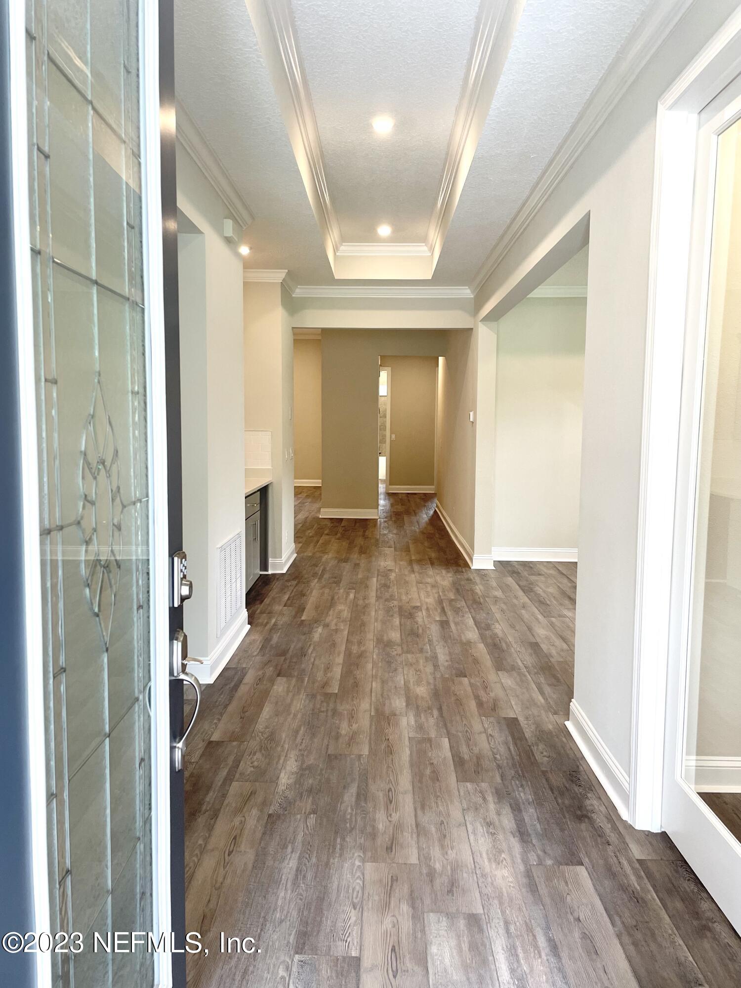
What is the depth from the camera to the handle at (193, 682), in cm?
163.9
